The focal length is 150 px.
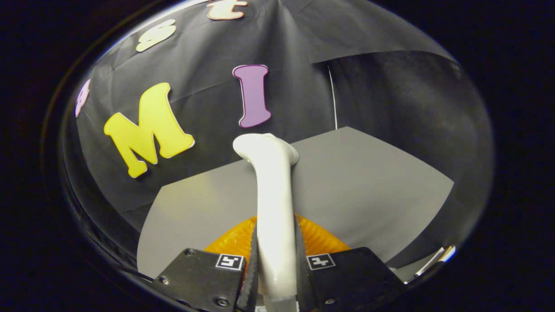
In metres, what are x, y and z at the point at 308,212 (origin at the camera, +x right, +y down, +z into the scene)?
(0.036, 0.074, 0.154)

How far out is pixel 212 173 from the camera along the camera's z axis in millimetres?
289

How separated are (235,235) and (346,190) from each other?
0.477ft

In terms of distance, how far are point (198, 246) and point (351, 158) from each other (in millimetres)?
278

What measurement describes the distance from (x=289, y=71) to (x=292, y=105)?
158mm

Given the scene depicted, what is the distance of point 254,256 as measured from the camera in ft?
0.228

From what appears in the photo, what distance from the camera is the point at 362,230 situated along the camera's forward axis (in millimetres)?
111

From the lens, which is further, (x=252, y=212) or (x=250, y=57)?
(x=250, y=57)

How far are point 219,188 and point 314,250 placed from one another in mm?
203

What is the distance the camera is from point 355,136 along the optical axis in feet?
1.021

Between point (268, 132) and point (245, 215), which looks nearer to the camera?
point (245, 215)

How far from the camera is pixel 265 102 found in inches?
20.14

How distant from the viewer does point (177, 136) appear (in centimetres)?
45.3

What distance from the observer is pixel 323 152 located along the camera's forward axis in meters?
0.271

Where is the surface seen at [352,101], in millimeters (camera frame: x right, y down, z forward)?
(278, -236, 460)

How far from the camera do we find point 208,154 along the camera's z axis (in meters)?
0.538

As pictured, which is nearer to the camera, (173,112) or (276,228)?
(276,228)
